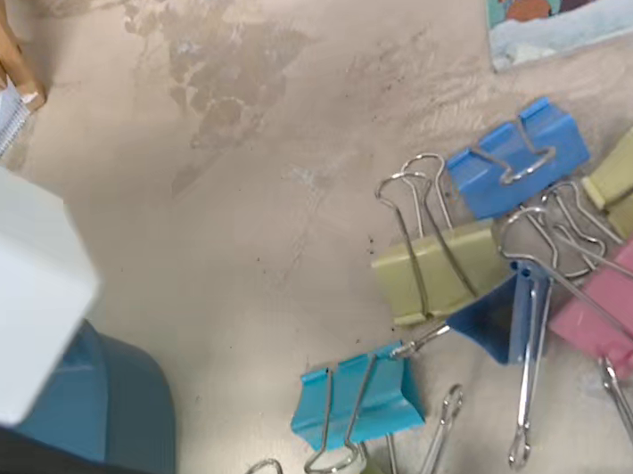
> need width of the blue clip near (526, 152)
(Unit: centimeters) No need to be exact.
Approximately 3 cm
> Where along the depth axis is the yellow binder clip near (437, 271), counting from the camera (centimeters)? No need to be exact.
Approximately 25 cm
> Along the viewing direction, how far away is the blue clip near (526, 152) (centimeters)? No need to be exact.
Approximately 25 cm
